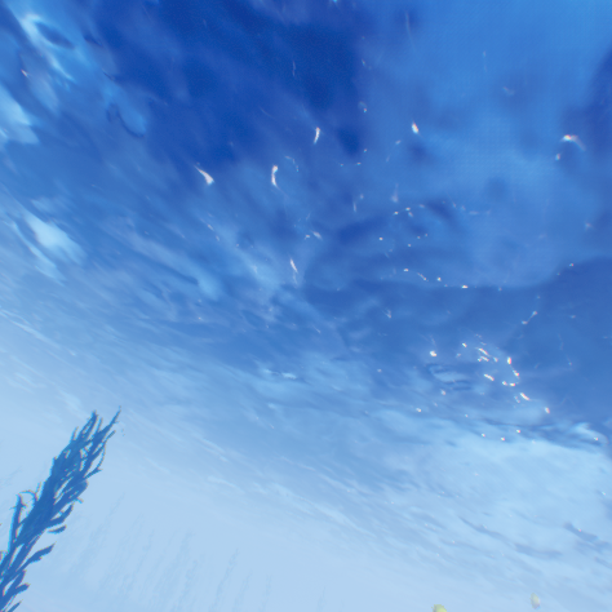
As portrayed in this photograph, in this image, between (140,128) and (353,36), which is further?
(140,128)

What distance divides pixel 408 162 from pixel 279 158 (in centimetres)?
254

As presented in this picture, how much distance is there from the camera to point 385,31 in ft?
20.0

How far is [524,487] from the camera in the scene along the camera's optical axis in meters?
16.0

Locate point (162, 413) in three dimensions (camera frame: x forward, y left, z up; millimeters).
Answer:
(27011, 9564, -7198)

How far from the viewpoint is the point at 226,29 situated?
6845 millimetres

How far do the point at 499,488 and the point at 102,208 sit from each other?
18.1 metres

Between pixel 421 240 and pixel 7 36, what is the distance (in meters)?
9.29

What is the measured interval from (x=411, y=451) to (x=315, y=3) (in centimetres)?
1588

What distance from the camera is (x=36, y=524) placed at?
7.64 metres

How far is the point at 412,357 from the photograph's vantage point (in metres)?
12.0

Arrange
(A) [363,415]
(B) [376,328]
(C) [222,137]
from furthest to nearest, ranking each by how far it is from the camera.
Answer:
1. (A) [363,415]
2. (B) [376,328]
3. (C) [222,137]

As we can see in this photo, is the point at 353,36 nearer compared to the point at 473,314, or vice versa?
the point at 353,36

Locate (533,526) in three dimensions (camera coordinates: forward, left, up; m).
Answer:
(18.92, -10.64, -10.31)

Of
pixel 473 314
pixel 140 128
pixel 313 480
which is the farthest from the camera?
pixel 313 480

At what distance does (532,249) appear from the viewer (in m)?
7.92

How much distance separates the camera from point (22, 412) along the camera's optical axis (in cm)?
5050

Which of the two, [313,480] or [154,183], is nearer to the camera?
[154,183]

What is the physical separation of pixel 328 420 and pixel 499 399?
25.4 ft

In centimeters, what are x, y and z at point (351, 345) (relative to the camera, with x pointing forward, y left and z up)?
(1263, -140, -123)

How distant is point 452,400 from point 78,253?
13457mm

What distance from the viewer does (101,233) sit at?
12.7 metres

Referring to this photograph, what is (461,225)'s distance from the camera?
806 centimetres
